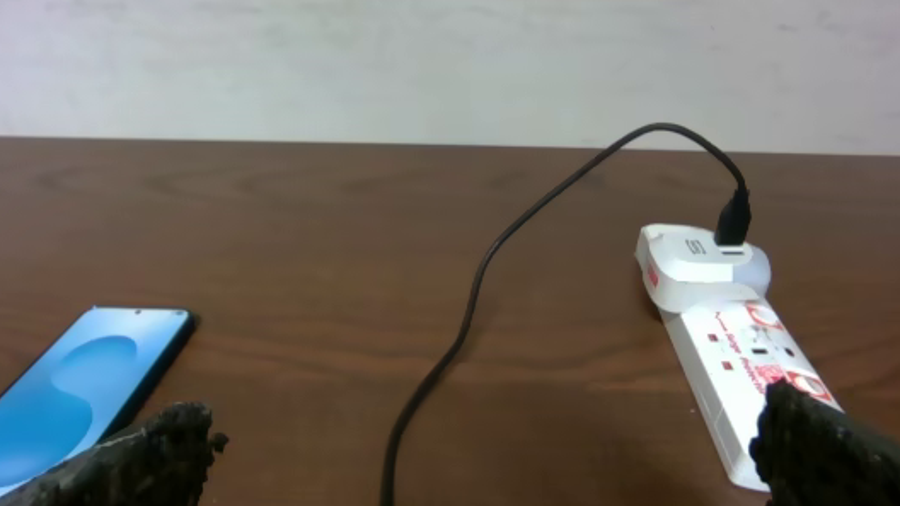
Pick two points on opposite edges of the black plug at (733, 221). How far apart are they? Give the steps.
True size ≈ 3.7 cm
Edges: (726, 246), (744, 187)
Apparent size = √((744 - 726)² + (246 - 187)²) = 62 px
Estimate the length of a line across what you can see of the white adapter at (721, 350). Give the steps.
True size ≈ 6.6 cm
Edges: (684, 368), (782, 323)
Apparent size = √((782 - 684)² + (368 - 323)²) = 108 px
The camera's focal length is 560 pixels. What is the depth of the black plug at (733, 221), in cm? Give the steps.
Depth = focal length · true size / apparent size = 560 · 3.7 / 62 = 33.4 cm
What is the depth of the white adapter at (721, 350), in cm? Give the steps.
Depth = focal length · true size / apparent size = 560 · 6.6 / 108 = 34.2 cm
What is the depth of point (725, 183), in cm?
53.5
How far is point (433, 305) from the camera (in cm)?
37.6
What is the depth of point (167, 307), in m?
0.373
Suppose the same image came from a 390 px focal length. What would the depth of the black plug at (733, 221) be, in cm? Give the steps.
Depth = focal length · true size / apparent size = 390 · 3.7 / 62 = 23.3 cm
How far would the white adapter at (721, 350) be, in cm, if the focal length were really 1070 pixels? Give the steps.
Depth = focal length · true size / apparent size = 1070 · 6.6 / 108 = 65.4 cm
